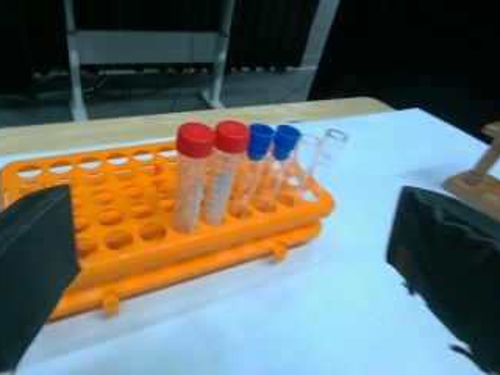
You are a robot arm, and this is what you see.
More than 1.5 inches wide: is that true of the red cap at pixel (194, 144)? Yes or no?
no

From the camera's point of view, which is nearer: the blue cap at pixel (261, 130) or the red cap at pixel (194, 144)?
the red cap

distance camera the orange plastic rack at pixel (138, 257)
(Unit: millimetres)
approx. 212 millimetres

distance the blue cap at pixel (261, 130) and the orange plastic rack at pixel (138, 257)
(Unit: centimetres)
approx. 11.1 centimetres

